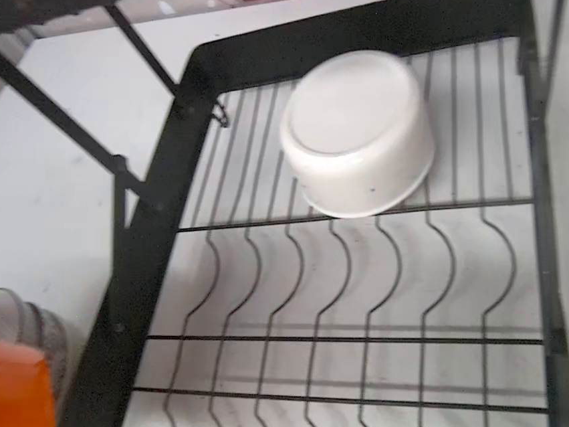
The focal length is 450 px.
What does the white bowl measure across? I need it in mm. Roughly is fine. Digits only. 96
